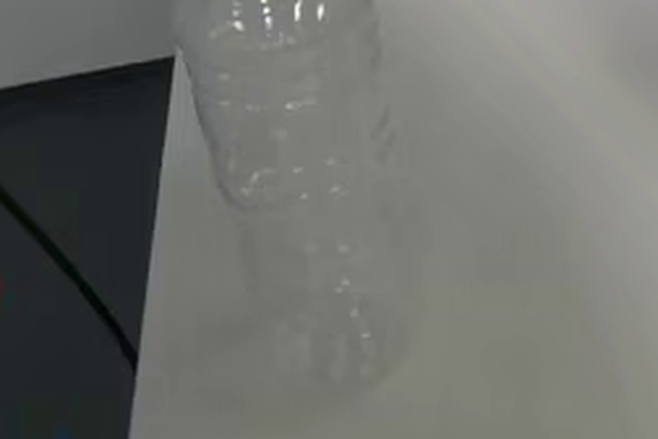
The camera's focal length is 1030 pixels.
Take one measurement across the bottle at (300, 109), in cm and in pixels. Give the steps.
Physical size ~ 6.2 cm
Edges: (202, 125), (386, 96)
Size in pixels = sqrt((386 - 202)**2 + (125 - 96)**2) = 186 px
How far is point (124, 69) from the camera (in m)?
2.04
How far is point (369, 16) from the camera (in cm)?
32.2
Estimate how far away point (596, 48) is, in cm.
57.4
